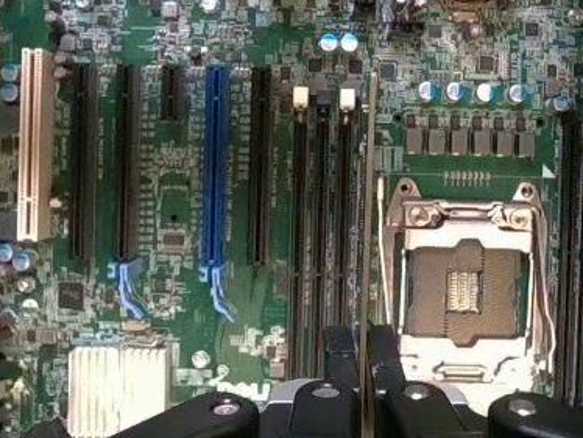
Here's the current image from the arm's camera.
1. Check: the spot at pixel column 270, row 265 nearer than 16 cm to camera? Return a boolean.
False
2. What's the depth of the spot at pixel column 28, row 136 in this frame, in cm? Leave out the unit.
27.0
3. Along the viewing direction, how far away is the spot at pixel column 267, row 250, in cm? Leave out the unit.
28.3
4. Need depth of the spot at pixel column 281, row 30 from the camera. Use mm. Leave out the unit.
278
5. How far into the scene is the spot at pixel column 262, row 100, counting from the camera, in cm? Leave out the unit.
27.2
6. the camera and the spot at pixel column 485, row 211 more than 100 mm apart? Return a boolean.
True
